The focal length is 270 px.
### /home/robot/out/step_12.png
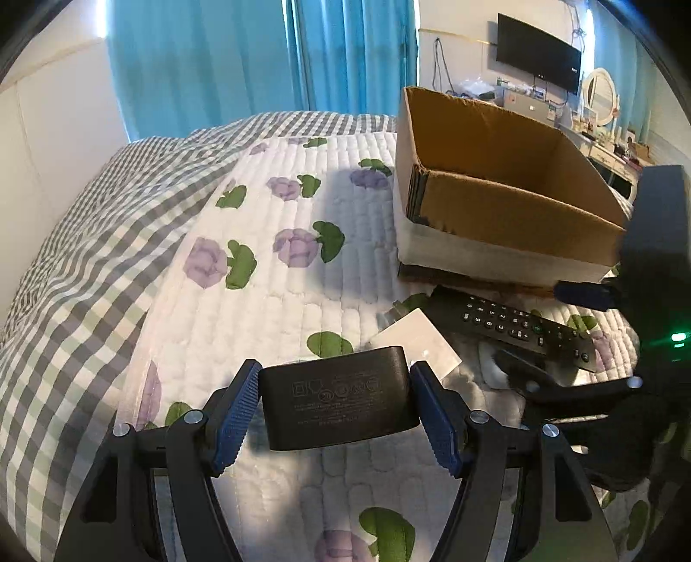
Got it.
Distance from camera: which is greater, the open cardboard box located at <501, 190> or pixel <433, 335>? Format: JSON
{"estimate": "pixel <433, 335>"}
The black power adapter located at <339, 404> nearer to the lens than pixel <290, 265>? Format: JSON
{"estimate": true}
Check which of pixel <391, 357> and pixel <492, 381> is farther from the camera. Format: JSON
{"estimate": "pixel <492, 381>"}
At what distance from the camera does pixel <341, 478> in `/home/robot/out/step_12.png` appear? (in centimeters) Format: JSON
{"estimate_cm": 12.8}
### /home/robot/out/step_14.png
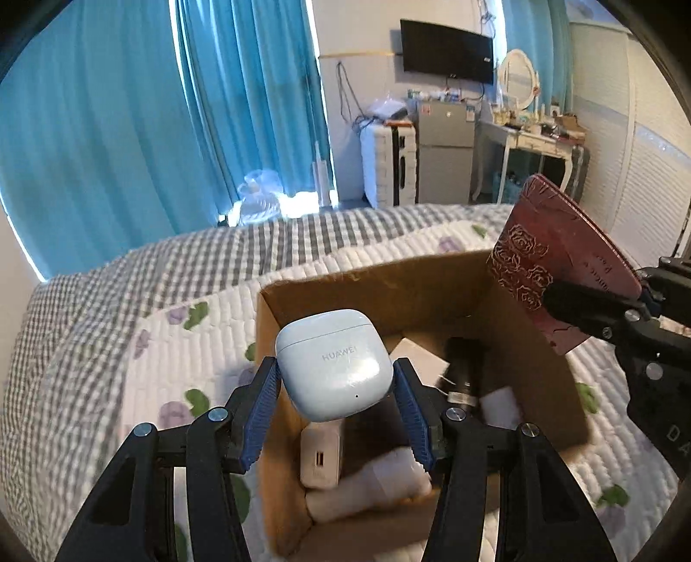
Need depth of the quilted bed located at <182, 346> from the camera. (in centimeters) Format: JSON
{"estimate_cm": 27.4}
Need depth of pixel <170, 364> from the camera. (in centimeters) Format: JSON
{"estimate_cm": 25.7}
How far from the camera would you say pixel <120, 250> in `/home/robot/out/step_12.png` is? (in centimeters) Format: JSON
{"estimate_cm": 13.3}
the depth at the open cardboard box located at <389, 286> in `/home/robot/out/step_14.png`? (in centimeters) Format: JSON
{"estimate_cm": 21.3}
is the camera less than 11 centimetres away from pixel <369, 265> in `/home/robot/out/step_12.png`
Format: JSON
{"estimate": false}
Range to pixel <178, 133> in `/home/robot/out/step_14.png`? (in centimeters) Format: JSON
{"estimate_cm": 122.4}
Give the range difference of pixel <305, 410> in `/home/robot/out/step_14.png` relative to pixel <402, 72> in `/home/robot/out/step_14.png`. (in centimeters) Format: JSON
{"estimate_cm": -120.3}
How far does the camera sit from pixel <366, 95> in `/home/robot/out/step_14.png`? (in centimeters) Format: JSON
{"estimate_cm": 144.3}
